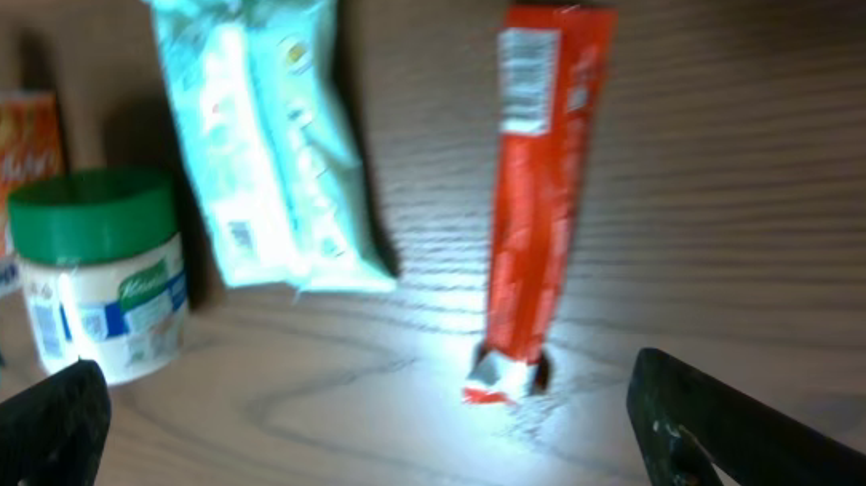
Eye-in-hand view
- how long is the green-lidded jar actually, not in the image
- 9.5 centimeters.
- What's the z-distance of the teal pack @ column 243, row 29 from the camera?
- 18.0 centimeters.
